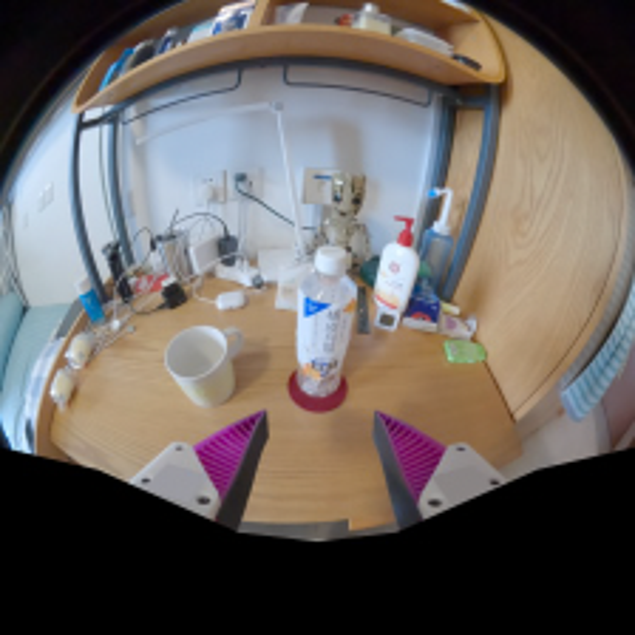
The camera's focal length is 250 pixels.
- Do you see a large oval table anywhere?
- No.
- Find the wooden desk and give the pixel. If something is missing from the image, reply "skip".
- <171, 426>
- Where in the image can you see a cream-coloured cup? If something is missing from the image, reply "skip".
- <199, 361>
